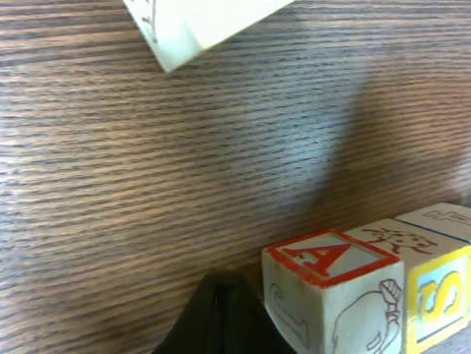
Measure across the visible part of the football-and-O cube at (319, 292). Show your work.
Real span ≈ 3.9 cm
Endpoints: (265, 292), (402, 292)
Span in the image = 402 - 265 = 137 px
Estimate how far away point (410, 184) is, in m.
0.13
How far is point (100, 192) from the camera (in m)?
0.08
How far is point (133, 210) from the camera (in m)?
0.09
